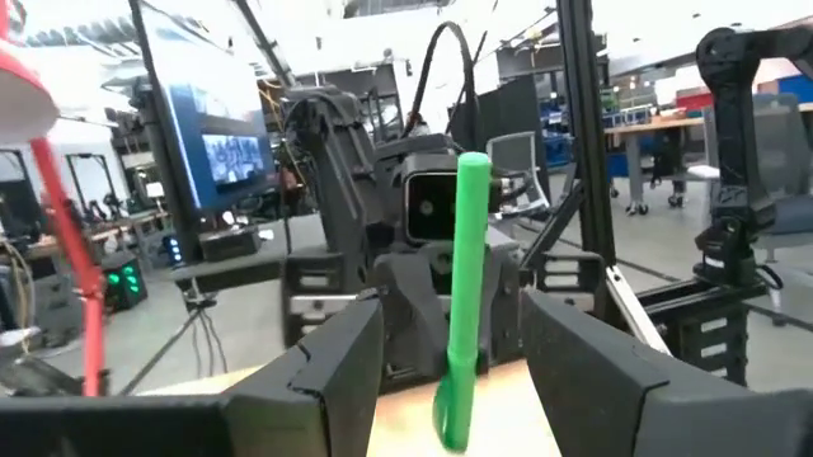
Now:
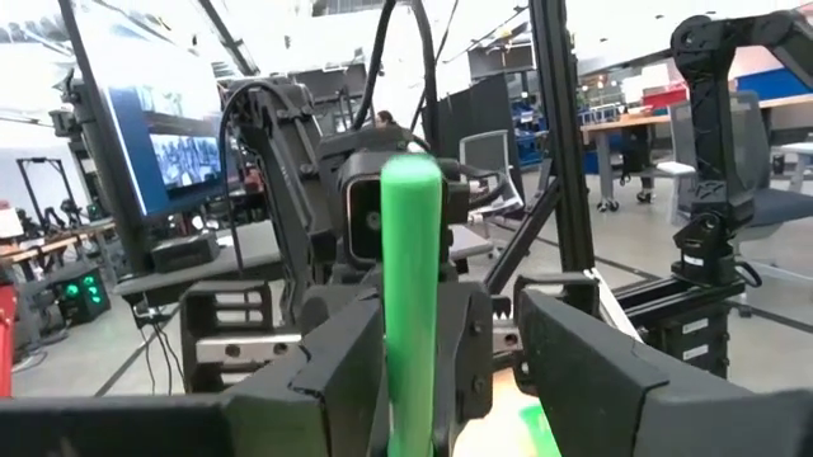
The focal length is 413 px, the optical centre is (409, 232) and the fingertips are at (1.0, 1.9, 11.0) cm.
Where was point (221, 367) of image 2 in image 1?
[304, 319]
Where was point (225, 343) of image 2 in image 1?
[313, 298]
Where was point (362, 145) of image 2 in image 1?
[411, 150]
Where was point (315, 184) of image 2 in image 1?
[367, 183]
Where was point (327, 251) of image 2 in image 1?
[378, 240]
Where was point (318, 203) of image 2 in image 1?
[369, 199]
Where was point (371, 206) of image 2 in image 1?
[424, 196]
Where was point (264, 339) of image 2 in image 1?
[341, 297]
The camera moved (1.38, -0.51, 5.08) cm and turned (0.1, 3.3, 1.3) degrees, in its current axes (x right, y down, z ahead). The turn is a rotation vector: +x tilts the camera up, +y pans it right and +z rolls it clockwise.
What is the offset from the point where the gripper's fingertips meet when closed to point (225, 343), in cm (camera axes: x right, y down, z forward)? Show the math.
Match in image 1: (313, 298)
Lens distortion: small
Corrected for the turn = (313, 298) rotated by (-0.1, -3.3, -1.3) degrees = (289, 302)
Parallax in x = 289 - 225 = 64 px
Pixels from centre = 289 - 409 = -120 px
Depth = (focal length × move right - pixels from centre × move ahead) / parallax = (413 × 1.38 - (-120) × 5.08) / 64 = (569.94 - (-609.6)) / 64 = 1179.54 / 64 = 18.4 cm
Right of the camera = (x - centre x) × depth / focal length = (225 - 409) × 18.4 / 413 = -8.2 cm
Down from the camera = (y - centre y) × depth / focal length = (343 - 232) × 18.4 / 413 = 4.9 cm
Offset = (right, down, depth) - fingertips = (-8.2, 4.9, 18.4) - (1.0, 1.9, 11.0) = (-9.2, 3.0, 7.4) cm
Between the fingers? no
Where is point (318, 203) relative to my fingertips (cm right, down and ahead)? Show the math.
Match in image 1: (369, 199)
Lens distortion: small
Corrected for the turn = (369, 199) rotated by (-0.1, -3.3, -1.3) degrees = (344, 201)
Parallax in x = 344 - 318 = 26 px
Pixels from centre = 344 - 409 = -65 px
Depth = (focal length × move right - pixels from centre × move ahead) / parallax = (413 × 1.38 - (-65) × 5.08) / 26 = (569.94 - (-330.2)) / 26 = 900.14 / 26 = 34.6 cm
Right of the camera = (x - centre x) × depth / focal length = (318 - 409) × 34.6 / 413 = -7.6 cm
Down from the camera = (y - centre y) × depth / focal length = (203 - 232) × 34.6 / 413 = -2.4 cm
Offset = (right, down, depth) - fingertips = (-7.6, -2.4, 34.6) - (1.0, 1.9, 11.0) = (-8.6, -4.3, 23.6) cm
Between the fingers? no
